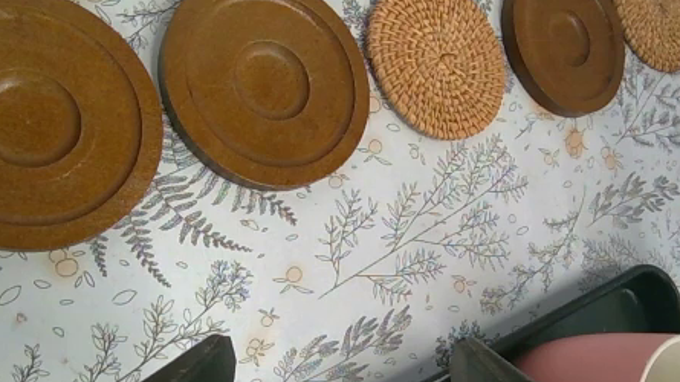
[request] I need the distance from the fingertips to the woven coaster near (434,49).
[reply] 256 mm
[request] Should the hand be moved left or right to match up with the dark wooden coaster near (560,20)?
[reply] right
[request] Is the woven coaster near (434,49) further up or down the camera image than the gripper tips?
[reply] up
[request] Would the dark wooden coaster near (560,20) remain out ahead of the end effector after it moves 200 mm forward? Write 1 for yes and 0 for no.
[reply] 1
